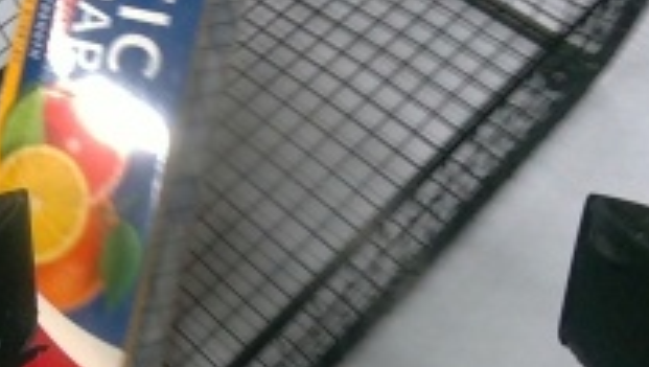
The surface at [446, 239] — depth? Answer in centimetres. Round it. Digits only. 28
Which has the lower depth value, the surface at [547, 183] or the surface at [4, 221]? surface at [4, 221]
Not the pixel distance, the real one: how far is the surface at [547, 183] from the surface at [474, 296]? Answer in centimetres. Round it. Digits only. 6
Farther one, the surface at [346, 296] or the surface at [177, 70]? surface at [346, 296]
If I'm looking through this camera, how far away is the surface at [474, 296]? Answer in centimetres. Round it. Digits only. 27
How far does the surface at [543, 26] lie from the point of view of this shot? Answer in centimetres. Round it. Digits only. 33
